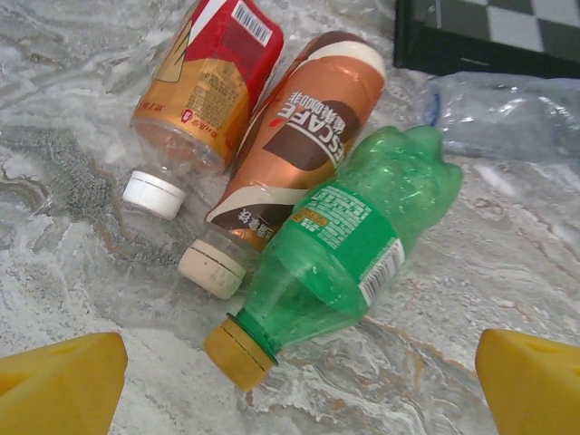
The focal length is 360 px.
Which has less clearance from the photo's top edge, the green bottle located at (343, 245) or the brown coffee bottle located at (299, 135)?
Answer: the brown coffee bottle
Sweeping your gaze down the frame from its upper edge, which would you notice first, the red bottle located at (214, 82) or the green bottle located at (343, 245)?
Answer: the red bottle
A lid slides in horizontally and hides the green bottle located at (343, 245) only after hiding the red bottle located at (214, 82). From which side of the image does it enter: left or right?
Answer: left
